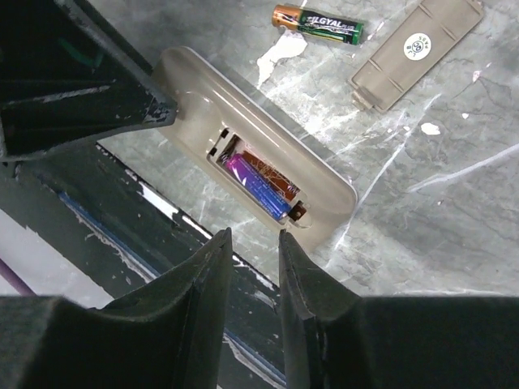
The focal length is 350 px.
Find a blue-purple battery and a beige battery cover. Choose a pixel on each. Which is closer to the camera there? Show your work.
Blue-purple battery: pixel (247, 176), depth ≈ 18.7 cm
Beige battery cover: pixel (443, 19), depth ≈ 14.9 cm
Depths: 14.9 < 18.7
Closer: beige battery cover
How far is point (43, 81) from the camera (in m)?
0.135
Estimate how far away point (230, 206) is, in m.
0.225
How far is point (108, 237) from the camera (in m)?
0.273
